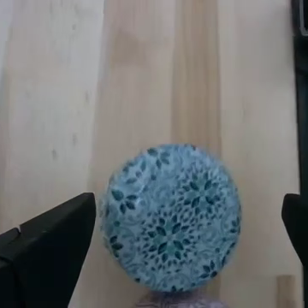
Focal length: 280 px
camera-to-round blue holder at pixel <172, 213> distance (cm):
11
